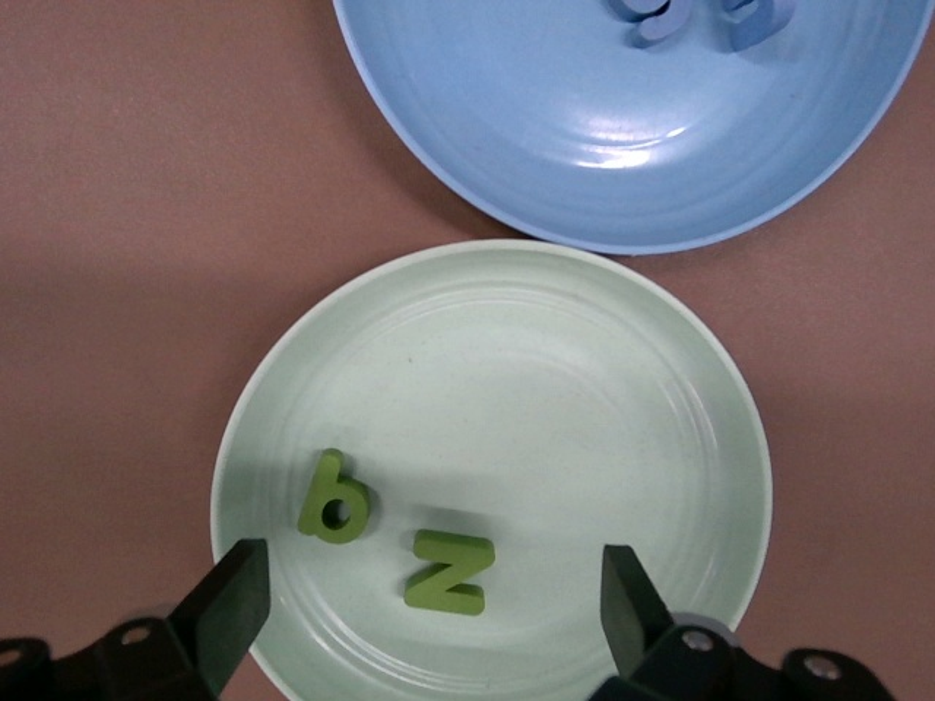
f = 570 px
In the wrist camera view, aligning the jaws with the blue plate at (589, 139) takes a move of 0.052 meters to the right and 0.136 meters up.
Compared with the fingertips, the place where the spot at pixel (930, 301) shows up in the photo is higher.
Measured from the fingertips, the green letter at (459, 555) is 0.051 meters away.
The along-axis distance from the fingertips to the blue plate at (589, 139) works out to 0.050 meters.
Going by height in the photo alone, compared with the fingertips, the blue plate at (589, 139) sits higher.
